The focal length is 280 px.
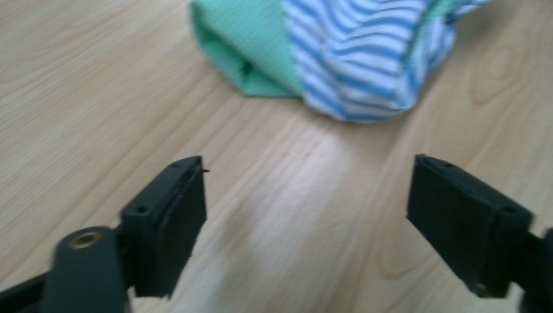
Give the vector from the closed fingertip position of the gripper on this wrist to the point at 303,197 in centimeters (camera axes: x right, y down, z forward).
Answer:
(0.3, 1.1, 1.8)

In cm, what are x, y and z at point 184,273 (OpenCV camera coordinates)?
(-4.0, 5.0, 12.2)

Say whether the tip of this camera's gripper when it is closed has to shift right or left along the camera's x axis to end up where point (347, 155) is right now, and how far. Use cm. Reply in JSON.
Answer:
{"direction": "right", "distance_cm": 2.5}

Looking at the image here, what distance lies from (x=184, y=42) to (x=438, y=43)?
140 mm

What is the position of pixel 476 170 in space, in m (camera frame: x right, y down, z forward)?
(0.093, 0.006, 0.131)

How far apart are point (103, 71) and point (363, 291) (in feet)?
0.598

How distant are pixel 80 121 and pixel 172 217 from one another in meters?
0.122

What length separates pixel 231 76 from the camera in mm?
154

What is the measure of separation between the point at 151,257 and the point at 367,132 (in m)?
0.113

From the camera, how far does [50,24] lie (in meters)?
0.186

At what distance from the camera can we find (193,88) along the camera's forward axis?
0.159m

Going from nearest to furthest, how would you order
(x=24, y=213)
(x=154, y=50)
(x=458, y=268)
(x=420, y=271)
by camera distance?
(x=458, y=268) < (x=420, y=271) < (x=24, y=213) < (x=154, y=50)

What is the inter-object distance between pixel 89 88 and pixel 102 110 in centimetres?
1.9

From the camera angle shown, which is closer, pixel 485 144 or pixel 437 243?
pixel 437 243

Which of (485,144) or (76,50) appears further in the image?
(76,50)

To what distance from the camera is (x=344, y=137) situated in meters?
0.142

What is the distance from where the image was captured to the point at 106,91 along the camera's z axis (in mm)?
162

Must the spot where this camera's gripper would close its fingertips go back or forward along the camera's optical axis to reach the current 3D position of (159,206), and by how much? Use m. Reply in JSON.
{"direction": "back", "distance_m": 0.046}

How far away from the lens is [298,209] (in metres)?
0.129

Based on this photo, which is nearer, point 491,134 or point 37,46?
point 491,134

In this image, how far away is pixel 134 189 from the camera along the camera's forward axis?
13.8cm

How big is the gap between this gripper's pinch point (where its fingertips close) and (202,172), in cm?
4.0

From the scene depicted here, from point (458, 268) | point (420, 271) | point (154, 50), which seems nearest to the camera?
point (458, 268)

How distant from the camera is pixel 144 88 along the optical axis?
0.161 metres

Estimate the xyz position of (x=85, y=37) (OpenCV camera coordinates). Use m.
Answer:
(-0.122, -0.076, 0.179)

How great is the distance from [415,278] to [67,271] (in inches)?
4.65

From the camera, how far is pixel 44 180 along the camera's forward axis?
143mm
